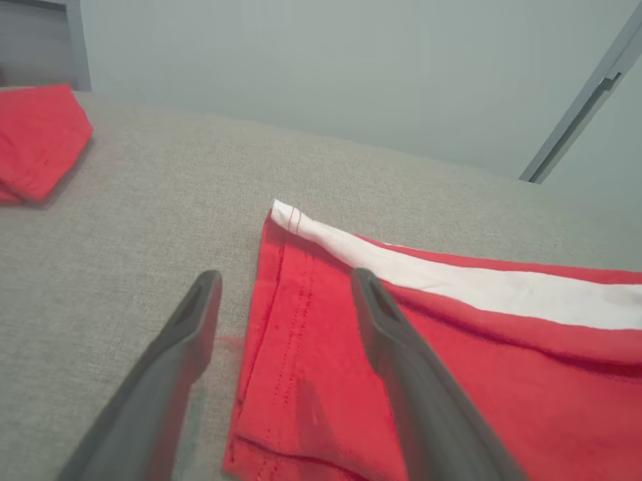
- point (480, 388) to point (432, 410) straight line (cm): 12
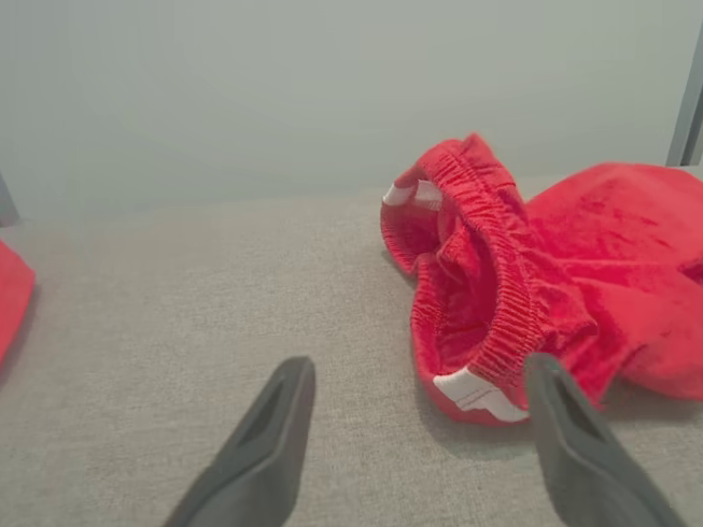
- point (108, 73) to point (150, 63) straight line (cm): 5
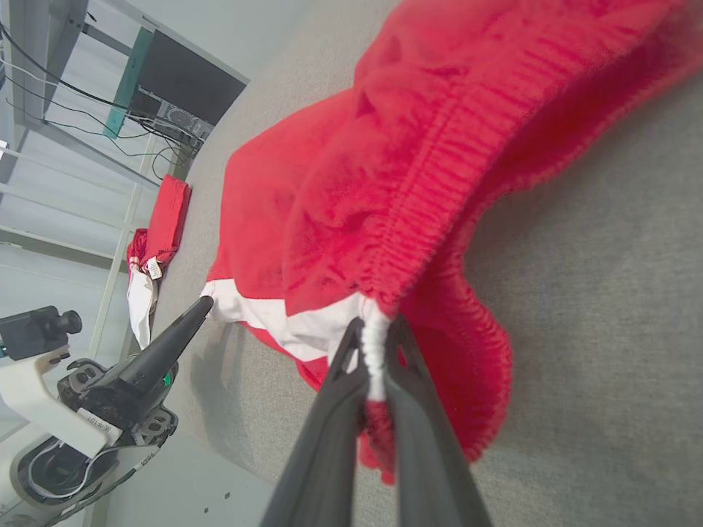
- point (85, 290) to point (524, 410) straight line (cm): 193
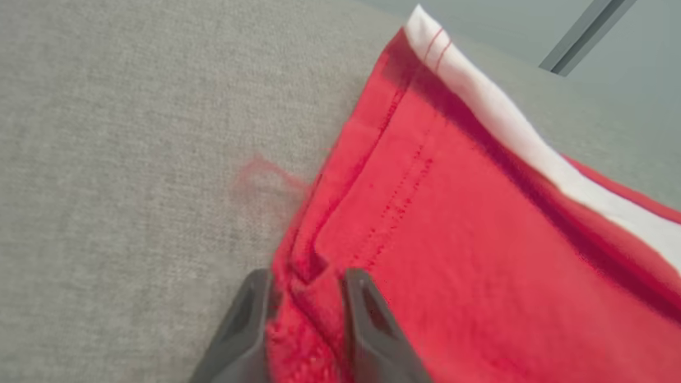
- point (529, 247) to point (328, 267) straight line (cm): 6
